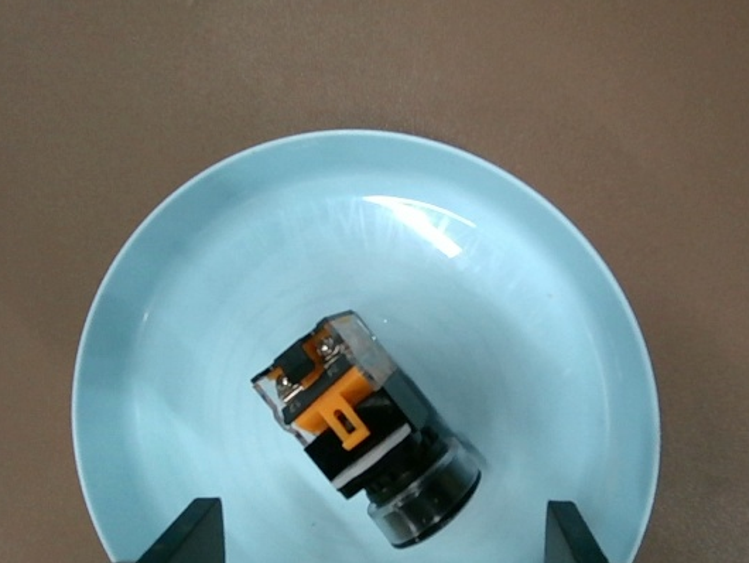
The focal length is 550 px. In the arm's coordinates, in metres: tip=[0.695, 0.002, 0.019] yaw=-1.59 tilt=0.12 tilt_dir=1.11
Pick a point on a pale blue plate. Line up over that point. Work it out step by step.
Pale blue plate: pixel (485, 292)
Going straight down, the gripper lands at: (384, 529)
Gap right in the image ≈ 0.031 m
Gap up in the image ≈ 0.071 m
Image right, in the arm's axes = (cos(yaw), sin(yaw)) = (cos(-1.59), sin(-1.59)) = (-0.019, -1.000)
Image up, in the arm's axes = (-sin(yaw), cos(yaw)) = (1.000, -0.019)
Move = gap right · image right + gap up · image up = 0.031 · (-0.019, -1.000) + 0.071 · (1.000, -0.019) = (0.070, -0.032) m
New position = tip + move = (0.695, 0.002) + (0.070, -0.032) = (0.765, -0.030) m
Length of the move = √(0.070² + (-0.032)²) = 0.077 m
Lined up before the move (within 0.02 m)? 0.077 ≥ 0.02, so no
